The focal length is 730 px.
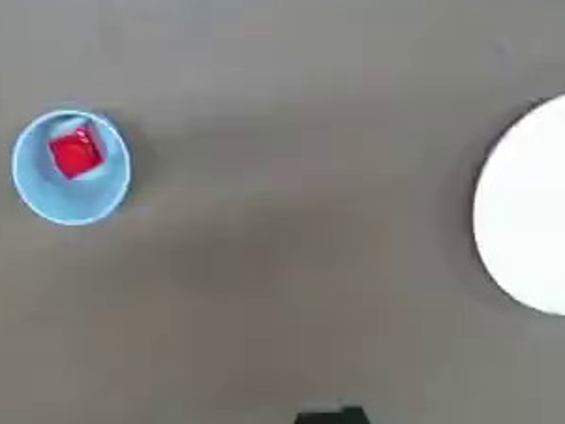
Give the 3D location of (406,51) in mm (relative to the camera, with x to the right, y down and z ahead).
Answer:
(92, -122, 563)

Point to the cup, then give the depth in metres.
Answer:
[61, 201], 0.495 metres

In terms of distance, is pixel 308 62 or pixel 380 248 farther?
pixel 380 248

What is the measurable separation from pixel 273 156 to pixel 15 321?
0.246m

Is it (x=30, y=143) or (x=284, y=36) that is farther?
(x=284, y=36)

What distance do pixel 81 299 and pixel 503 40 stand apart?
385 millimetres

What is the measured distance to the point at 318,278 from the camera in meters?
0.601

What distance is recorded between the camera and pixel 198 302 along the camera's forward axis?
1.934 feet

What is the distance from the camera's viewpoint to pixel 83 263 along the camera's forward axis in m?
0.564

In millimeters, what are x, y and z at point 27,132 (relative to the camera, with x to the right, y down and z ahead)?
(-175, -55, 480)

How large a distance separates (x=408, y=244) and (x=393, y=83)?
5.18 inches

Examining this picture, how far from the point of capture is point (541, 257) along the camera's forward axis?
2.012 ft

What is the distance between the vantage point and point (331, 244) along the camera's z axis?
0.595 meters

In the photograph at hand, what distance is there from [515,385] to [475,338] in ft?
0.197

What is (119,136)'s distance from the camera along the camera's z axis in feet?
1.698

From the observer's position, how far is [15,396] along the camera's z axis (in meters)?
0.585

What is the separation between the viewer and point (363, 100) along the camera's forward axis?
1.863 feet

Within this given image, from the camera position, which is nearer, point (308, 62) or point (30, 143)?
point (30, 143)
